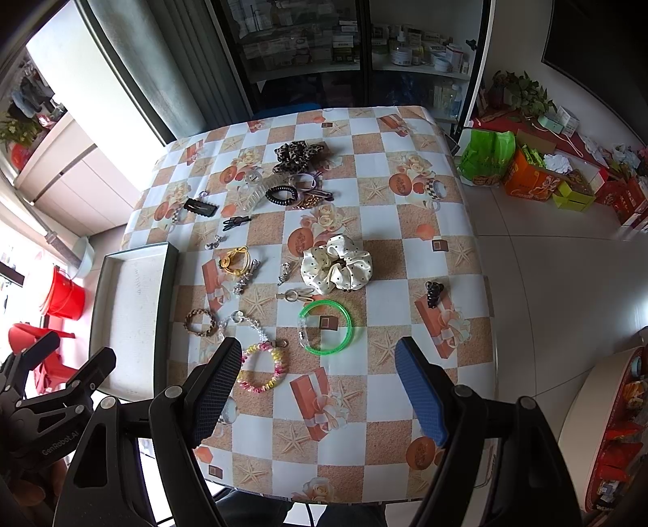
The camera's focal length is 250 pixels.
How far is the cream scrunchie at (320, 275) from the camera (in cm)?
33.5
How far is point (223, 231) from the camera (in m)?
0.422
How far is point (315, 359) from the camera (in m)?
0.325
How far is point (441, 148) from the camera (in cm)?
42.3
